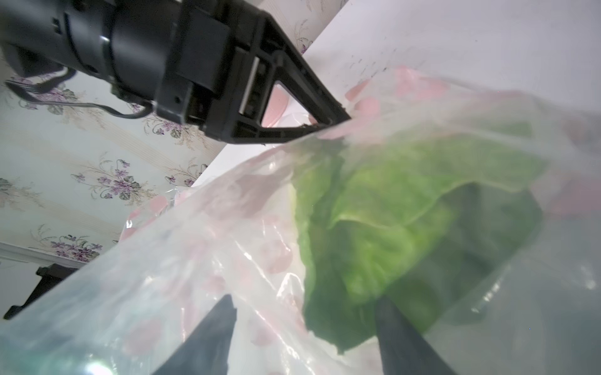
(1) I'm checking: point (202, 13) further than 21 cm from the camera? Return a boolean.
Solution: False
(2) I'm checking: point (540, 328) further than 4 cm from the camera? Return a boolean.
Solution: True
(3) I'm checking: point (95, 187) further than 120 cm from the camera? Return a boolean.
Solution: False
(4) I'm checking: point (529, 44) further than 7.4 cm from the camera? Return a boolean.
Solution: True
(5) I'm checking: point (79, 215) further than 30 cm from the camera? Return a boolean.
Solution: True
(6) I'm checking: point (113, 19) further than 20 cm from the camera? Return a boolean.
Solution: False
